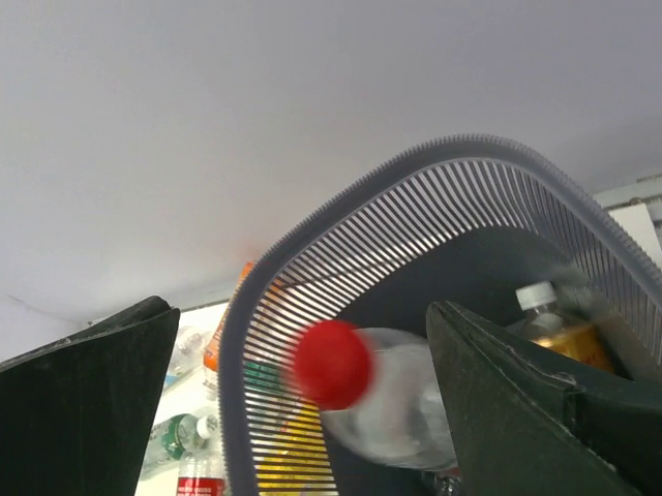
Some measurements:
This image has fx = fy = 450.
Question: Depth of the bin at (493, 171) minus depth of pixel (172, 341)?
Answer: Approximately 13.3 cm

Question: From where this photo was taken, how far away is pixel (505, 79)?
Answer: Approximately 38.6 cm

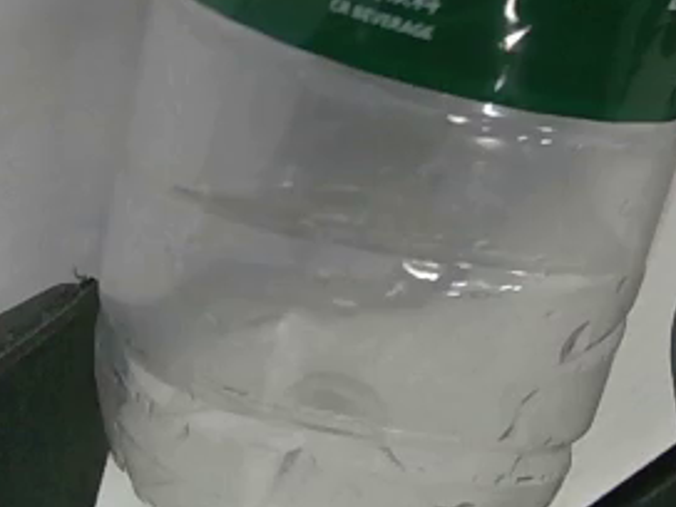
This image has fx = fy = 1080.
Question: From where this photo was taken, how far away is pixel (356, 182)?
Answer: Approximately 10.4 cm

